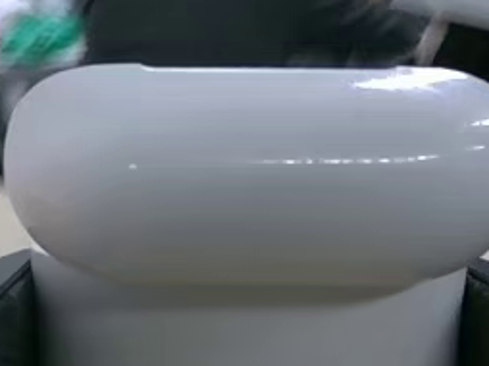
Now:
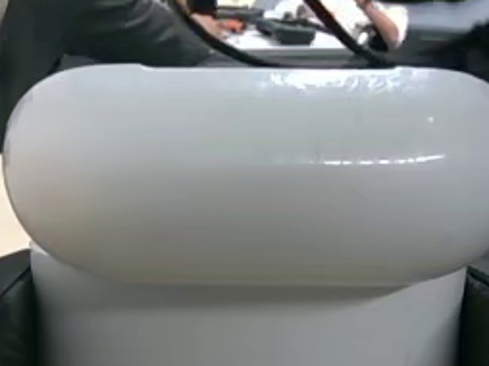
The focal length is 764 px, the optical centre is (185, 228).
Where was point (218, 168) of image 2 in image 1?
moved
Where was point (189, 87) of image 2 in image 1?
on the gripper
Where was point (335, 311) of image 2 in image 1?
moved
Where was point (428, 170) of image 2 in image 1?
moved
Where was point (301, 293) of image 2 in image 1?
moved
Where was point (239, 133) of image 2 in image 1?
moved
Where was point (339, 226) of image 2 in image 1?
moved
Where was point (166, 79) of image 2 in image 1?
on the gripper
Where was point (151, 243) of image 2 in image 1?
moved
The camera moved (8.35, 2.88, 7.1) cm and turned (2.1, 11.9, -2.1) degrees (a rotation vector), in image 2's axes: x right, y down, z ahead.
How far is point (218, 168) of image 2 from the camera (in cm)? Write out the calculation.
Same point in image 1: it moved, so can't triangulate
Estimated depth ≈ 7.3 cm
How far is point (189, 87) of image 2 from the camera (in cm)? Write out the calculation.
Same point in image 1: it moves with the camera, so can't triangulate
Estimated depth ≈ 7.7 cm
